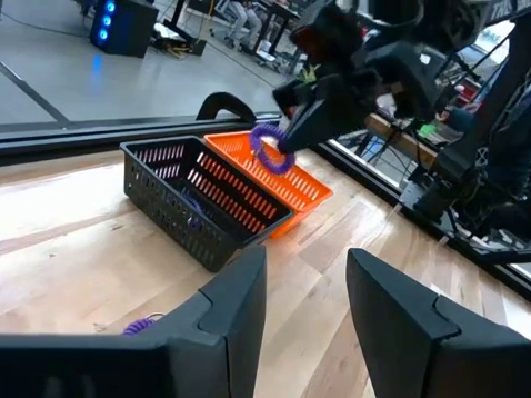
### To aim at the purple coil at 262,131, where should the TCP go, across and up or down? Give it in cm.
2.9 cm left; 0.4 cm up

